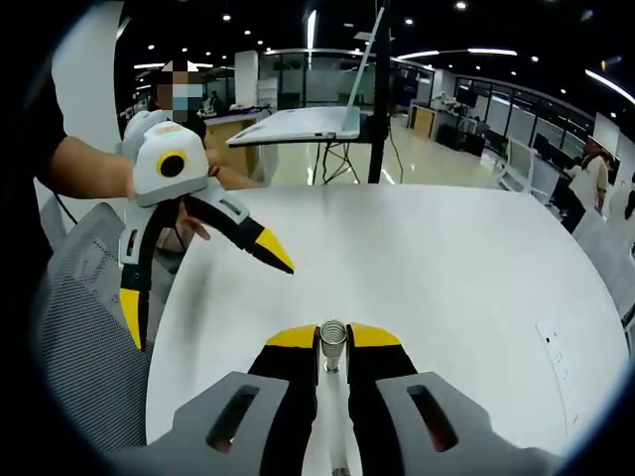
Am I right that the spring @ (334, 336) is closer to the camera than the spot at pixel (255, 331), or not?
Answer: yes
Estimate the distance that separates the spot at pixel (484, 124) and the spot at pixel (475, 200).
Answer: My estimate is 5.167 metres.
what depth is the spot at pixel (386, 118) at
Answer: The depth is 0.475 metres.
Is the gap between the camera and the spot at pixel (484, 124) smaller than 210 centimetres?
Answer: no
